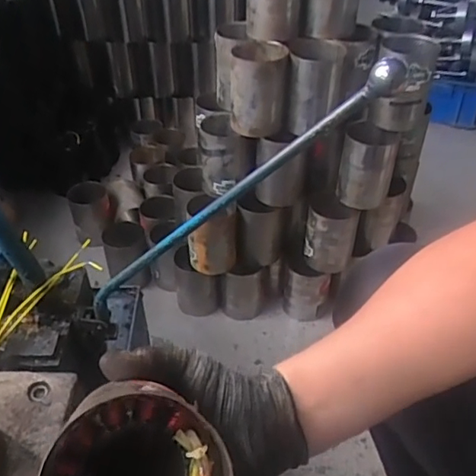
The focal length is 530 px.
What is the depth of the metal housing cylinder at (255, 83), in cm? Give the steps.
Edges: (260, 41), (255, 138)
Real size ≈ 16.3 cm
Size in pixels = √((260 − 255)² + (138 − 41)²) = 97 px
Distance from the camera = focal length × real size ÷ size in pixels = 530 × 16.3 ÷ 97 = 89.1 cm
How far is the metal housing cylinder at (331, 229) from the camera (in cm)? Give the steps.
Edges: (333, 195), (318, 272)
Real size ≈ 15.0 cm
Size in pixels = √((333 − 318)² + (272 − 195)²) = 78 px
Distance from the camera = focal length × real size ÷ size in pixels = 530 × 15.0 ÷ 78 = 101.9 cm
